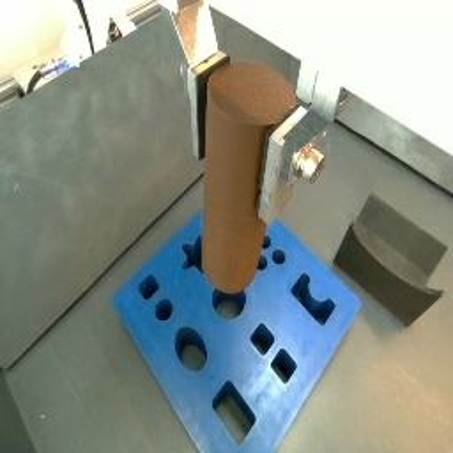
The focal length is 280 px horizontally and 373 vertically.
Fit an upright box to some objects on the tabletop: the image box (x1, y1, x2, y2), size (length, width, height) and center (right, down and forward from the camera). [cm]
1. dark gray curved block: [334, 195, 448, 326]; [11.8, 11.1, 6.5]; [24.2, 2.7, 40.6] cm

